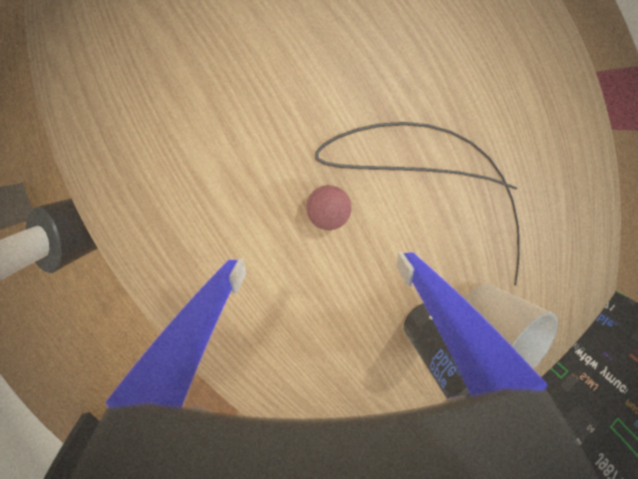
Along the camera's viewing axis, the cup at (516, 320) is 20.0 centimetres out.
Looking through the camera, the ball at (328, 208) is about 20.8 centimetres away.
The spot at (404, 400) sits 33.6 centimetres from the camera.
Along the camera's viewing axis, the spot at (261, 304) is 26.9 centimetres out.
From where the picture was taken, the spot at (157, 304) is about 25.8 centimetres away.
